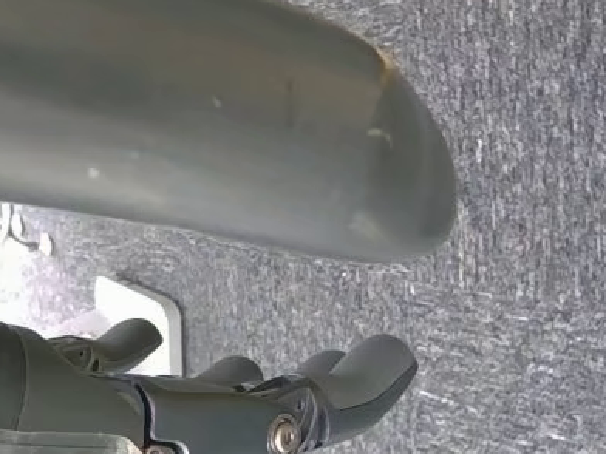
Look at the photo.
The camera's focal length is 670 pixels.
Input: I want to know how far the spot at 552,303 is from the camera.
Output: Estimated at 56.5 cm.
Input: Compute the depth of the spot at 475,442 in camera coordinates.
Output: 64.7 cm, roughly.
Input: Nearer to camera: the spot at 470,252, or the spot at 402,433?
Output: The spot at 470,252.
Input: At what distance from the camera does the spot at 500,82 appear?
Output: 56.2 cm or so.
Input: Can you tell if the spot at 212,329 is more than 50 cm away from the camera? (Y/N)
Output: Y.
